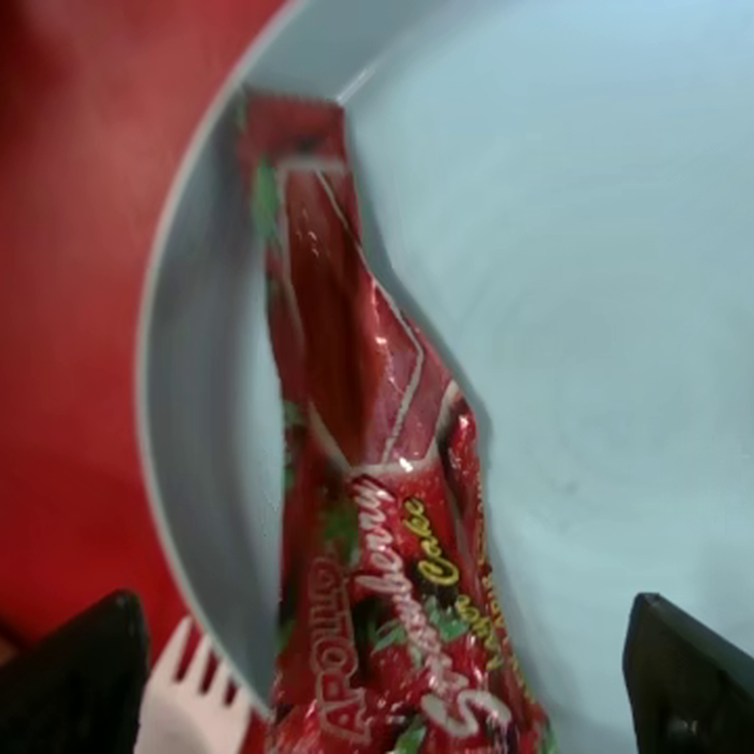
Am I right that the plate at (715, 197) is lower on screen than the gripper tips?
No.
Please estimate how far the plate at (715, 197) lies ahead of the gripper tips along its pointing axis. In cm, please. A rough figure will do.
6 centimetres more.
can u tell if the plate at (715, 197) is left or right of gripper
Looks like right.
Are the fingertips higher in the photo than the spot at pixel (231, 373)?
No.
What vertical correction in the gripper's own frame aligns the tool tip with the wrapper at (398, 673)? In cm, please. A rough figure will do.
It's 3 centimetres down.
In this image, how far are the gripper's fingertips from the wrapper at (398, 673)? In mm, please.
Something like 38 millimetres.
